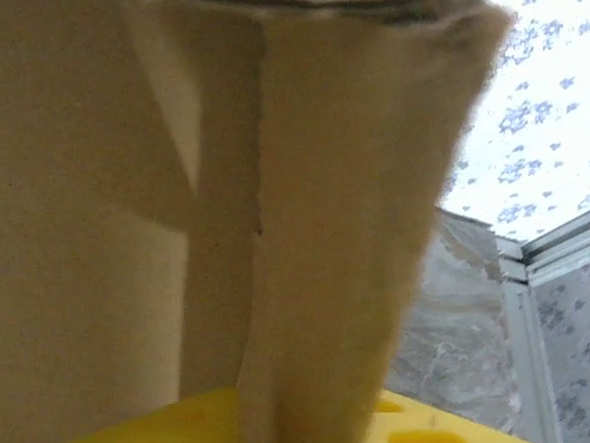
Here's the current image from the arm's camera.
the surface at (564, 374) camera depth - 0.59 meters
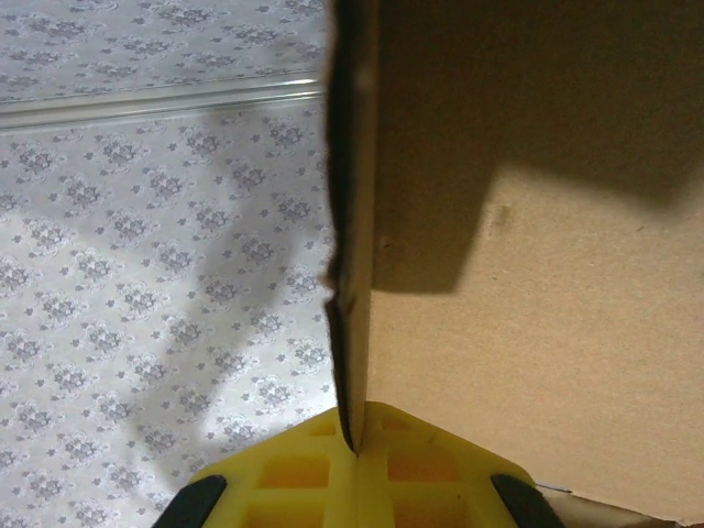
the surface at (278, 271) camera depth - 0.68 meters
